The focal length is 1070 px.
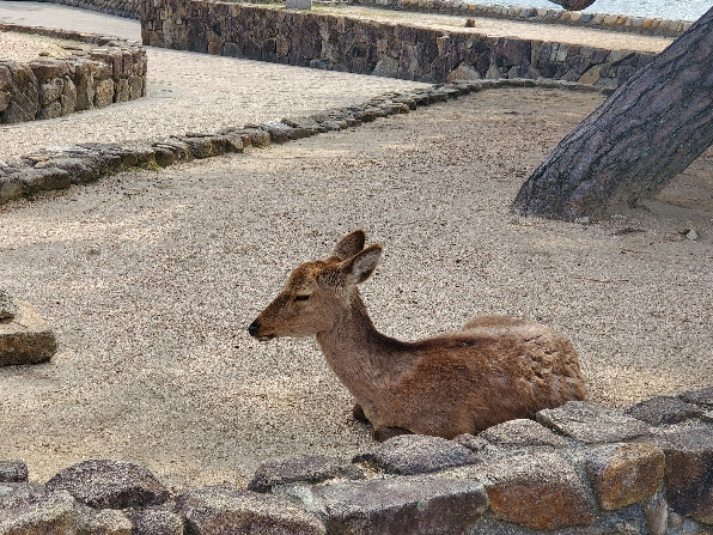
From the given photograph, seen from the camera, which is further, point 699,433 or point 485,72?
point 485,72

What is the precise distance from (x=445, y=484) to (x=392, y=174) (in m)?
6.96

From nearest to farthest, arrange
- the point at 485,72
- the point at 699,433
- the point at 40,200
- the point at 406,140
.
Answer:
the point at 699,433 → the point at 40,200 → the point at 406,140 → the point at 485,72

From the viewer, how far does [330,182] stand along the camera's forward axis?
950cm

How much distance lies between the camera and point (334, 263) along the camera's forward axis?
4446mm

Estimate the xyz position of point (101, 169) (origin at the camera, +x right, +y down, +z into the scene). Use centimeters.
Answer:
(-224, -86, 939)

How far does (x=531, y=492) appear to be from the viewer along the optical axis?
3242 millimetres

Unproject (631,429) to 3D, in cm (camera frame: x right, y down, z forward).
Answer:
(94, 55, 365)

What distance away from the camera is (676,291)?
22.0 ft

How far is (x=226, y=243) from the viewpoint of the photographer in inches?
293

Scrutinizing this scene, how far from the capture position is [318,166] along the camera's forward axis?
401 inches

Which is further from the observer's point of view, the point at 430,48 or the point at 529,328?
the point at 430,48

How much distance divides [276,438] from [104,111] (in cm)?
979

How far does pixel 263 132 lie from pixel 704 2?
222 feet

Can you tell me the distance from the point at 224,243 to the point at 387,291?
4.79 feet

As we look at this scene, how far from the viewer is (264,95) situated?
1575 centimetres

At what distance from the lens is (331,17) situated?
20.7 meters

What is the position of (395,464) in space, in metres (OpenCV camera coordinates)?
(0.12, 0.61, 3.32)

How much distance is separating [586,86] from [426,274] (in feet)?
36.3

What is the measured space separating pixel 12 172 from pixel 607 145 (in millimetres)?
4768

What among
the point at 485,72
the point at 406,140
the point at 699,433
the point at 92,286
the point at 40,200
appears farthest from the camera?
the point at 485,72

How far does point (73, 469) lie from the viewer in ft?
9.88
